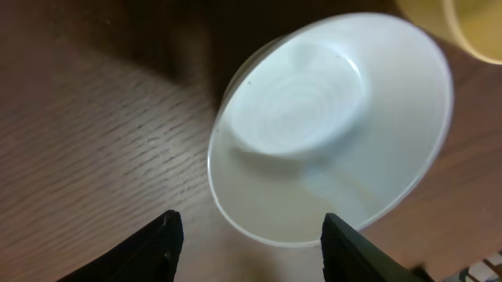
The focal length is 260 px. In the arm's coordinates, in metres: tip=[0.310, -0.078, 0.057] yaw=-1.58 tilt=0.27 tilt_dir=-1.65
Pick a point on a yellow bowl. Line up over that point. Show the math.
Yellow bowl: at (463, 20)
Going straight down, the gripper lands at: (220, 154)
Offset right in the picture ~ 0.143 m
Offset up in the picture ~ 0.073 m
Picture right, in the arm's axes = (cos(yaw), sin(yaw)) = (cos(-1.58), sin(-1.58)) = (-0.009, -1.000)
Picture up, in the arm's axes = (-sin(yaw), cos(yaw)) = (1.000, -0.009)
Move = offset right * picture right + offset up * picture up = 0.143 * (-0.009, -1.000) + 0.073 * (1.000, -0.009) = (0.072, -0.144) m
New position = tip + move = (0.310, -0.078) + (0.072, -0.144) = (0.382, -0.222) m
Distance to move = sqrt(0.072**2 + (-0.144)**2) = 0.161 m
Lined up already (within 0.02 m)? 0.161 >= 0.02, so no
